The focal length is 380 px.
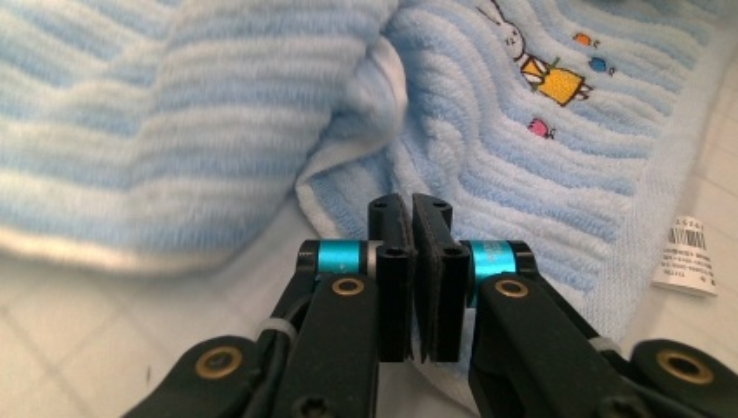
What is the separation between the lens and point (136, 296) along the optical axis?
10.6 cm

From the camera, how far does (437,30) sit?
13.5 cm

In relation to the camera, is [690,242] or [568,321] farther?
[690,242]

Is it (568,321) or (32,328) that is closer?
(568,321)

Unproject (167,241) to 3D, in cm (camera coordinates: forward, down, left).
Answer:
(11.1, 0.9, 6.0)

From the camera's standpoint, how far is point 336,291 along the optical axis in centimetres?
7.0

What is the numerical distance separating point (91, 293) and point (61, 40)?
10.9 centimetres

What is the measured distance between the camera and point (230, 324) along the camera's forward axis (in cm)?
10.4

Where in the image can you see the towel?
(173, 105)

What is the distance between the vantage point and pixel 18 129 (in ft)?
0.429

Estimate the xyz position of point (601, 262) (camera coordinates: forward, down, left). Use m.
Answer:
(0.121, 0.017, -0.075)

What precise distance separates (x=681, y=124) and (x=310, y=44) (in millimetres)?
152

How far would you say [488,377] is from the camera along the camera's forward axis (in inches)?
2.87

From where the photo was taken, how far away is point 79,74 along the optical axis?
5.61 inches

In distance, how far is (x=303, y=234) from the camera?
119mm

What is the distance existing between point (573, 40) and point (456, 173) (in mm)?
101

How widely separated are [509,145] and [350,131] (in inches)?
2.41

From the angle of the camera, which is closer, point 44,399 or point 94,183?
point 44,399
